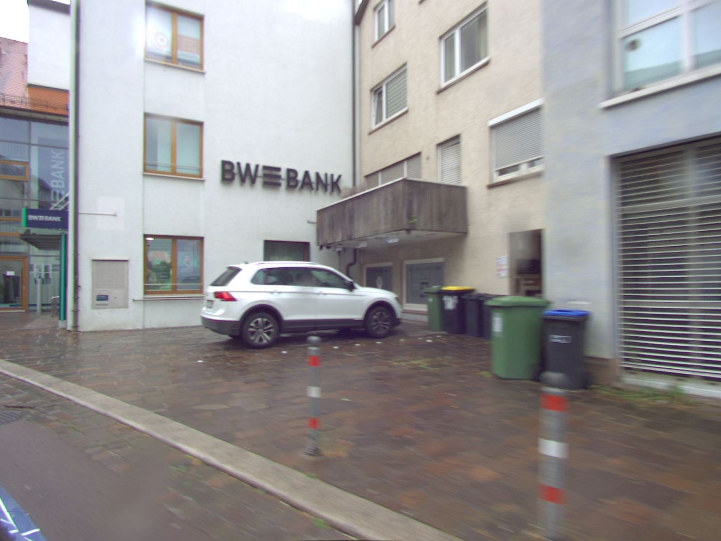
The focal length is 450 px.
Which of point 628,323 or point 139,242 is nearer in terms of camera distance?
point 628,323

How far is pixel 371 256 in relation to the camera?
14.7 m

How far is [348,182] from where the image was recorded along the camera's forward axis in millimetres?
15373

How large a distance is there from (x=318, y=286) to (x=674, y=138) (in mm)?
6171

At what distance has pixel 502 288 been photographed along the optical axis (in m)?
9.87

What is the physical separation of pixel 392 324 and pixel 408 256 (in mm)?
3309

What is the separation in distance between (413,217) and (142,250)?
294 inches

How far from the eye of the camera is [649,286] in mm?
5463

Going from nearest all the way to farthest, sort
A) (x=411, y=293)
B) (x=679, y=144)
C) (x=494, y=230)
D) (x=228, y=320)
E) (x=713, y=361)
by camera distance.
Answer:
(x=713, y=361), (x=679, y=144), (x=228, y=320), (x=494, y=230), (x=411, y=293)

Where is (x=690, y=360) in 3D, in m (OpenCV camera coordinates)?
(3.68, 0.98, 5.10)

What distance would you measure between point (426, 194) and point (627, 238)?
4991mm

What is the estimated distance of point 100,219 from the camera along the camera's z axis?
38.3 ft

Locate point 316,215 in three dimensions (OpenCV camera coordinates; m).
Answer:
(-1.39, -1.68, 14.05)

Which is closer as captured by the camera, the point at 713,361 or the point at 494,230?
the point at 713,361

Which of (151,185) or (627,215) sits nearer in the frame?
(627,215)

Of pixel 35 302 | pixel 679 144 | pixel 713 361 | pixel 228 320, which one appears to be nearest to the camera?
pixel 713 361

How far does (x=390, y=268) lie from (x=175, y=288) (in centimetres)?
638

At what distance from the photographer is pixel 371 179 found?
49.1 feet

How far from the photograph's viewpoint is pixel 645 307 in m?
5.49

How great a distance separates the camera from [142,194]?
12133mm

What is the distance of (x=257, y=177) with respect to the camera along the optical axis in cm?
1374

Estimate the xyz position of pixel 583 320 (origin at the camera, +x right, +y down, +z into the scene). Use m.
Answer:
(2.71, 0.59, 5.52)

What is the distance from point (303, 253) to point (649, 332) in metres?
11.1
